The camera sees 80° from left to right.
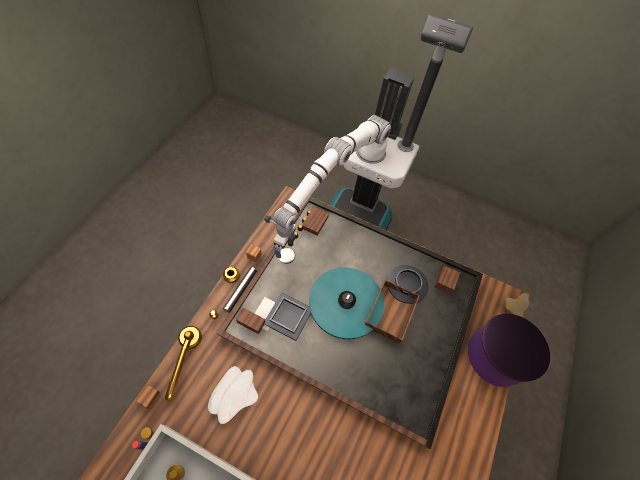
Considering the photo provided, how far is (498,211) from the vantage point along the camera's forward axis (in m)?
3.13

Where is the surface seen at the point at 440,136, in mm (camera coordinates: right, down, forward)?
(908, -779, 2879)

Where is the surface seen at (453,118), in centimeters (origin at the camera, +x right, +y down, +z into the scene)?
(94.7, -86.2, 271.3)

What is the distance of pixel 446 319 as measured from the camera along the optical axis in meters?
1.74

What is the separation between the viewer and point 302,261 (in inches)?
72.47

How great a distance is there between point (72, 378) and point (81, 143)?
148.5cm

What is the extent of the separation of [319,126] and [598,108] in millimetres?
2003

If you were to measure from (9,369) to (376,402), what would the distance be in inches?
86.81

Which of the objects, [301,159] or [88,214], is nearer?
[88,214]

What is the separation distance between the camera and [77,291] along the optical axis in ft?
8.35

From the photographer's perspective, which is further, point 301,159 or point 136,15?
point 301,159

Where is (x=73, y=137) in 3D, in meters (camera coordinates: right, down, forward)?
(-1.579, -0.657, 2.449)

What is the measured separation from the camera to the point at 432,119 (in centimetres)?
279.7

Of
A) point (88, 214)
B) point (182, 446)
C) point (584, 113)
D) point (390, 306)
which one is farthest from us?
point (88, 214)

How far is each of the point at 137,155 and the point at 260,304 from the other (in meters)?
2.03

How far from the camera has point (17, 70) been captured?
1981 mm

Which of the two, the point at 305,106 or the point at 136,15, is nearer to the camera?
the point at 136,15

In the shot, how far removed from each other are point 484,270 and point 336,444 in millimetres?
1871

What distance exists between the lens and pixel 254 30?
2.90 metres

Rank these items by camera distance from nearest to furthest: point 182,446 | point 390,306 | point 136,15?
1. point 182,446
2. point 390,306
3. point 136,15

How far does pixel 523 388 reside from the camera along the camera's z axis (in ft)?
7.95

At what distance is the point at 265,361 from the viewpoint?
1623 millimetres

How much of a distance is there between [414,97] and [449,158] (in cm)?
57.8
